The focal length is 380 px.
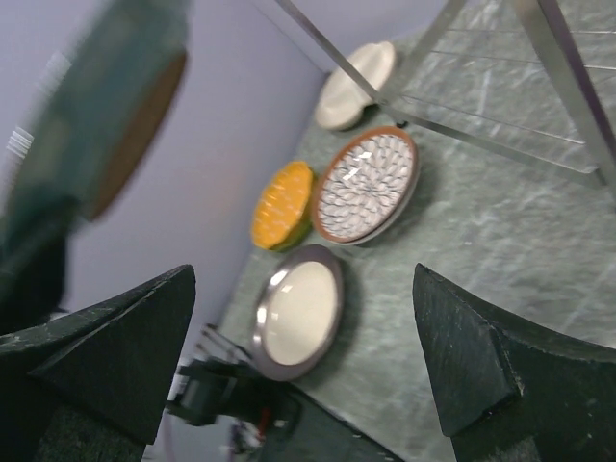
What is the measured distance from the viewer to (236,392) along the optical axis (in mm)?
547

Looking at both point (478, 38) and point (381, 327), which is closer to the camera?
point (381, 327)

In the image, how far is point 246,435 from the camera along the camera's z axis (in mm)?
595

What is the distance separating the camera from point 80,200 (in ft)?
0.636

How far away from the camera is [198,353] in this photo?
2.722 ft

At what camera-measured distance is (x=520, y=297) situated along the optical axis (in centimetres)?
38.8

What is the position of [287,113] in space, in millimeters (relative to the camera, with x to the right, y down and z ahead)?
(-71, -293, 955)

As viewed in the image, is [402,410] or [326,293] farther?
[326,293]

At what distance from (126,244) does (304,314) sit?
0.398 meters

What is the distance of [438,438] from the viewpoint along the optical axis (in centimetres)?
38.7

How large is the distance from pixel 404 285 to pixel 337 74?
0.550 metres

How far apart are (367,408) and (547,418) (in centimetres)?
44.6

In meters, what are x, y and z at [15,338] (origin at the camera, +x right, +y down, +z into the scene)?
(-0.063, 0.023, 0.079)

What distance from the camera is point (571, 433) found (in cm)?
5.9

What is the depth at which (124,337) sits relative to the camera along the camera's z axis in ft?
0.314

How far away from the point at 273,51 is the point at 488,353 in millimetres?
972

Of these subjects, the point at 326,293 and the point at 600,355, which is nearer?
the point at 600,355

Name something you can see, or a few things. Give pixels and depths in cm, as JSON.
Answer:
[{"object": "dark-rimmed cream plate", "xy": [298, 310], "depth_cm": 62.4}]
